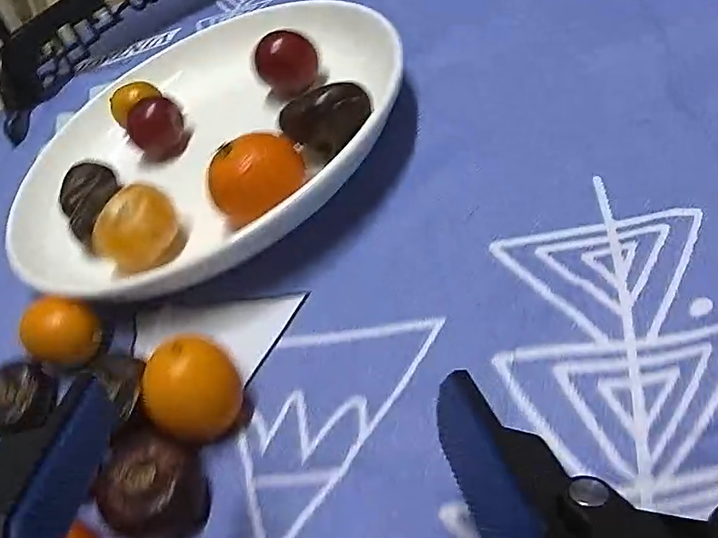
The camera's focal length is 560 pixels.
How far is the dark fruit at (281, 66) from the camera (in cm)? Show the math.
Physical span ≈ 3.6 cm
Edge pixels: (266, 82), (308, 40)
Apparent span = √((308 − 266)² + (82 − 40)²) = 59 px
Depth = focal length × physical span / apparent span = 560 × 3.6 / 59 = 34.2 cm
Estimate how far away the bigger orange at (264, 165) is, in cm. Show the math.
Physical span ≈ 4.3 cm
Edge pixels: (213, 200), (294, 145)
Apparent span = √((294 − 213)² + (200 − 145)²) = 98 px
Depth = focal length × physical span / apparent span = 560 × 4.3 / 98 = 24.6 cm
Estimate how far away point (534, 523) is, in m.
0.068
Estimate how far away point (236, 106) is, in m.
0.364
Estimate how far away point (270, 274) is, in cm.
24.8
